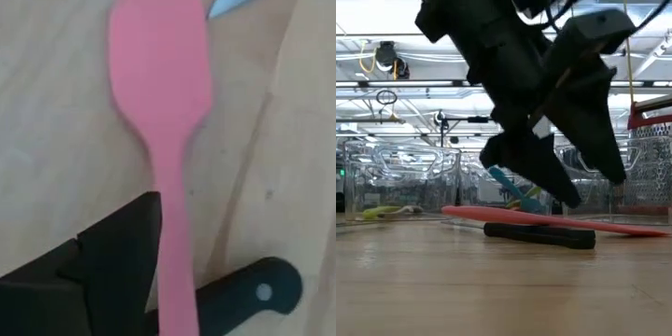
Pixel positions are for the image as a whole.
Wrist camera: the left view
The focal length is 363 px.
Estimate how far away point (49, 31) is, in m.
0.135
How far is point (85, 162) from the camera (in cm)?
13.2
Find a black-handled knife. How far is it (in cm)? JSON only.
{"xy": [244, 290], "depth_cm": 12.8}
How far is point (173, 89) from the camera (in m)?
0.141
